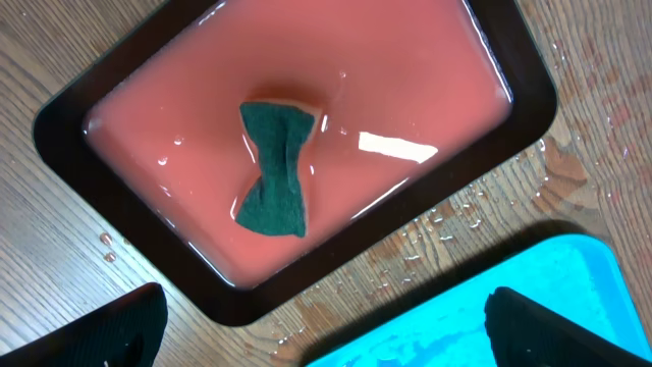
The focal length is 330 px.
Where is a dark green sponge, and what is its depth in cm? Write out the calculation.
Location: (279, 123)
Opposite edges: (270, 235), (278, 104)
Size in pixels = √((278 − 270)² + (235 − 104)²) = 131 px
Physical size ≈ 8.8 cm
Distance from the camera = focal length × physical size ÷ size in pixels = 330 × 8.8 ÷ 131 = 22.2 cm
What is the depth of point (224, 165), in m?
0.233
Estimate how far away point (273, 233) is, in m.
0.229
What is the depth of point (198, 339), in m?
0.290
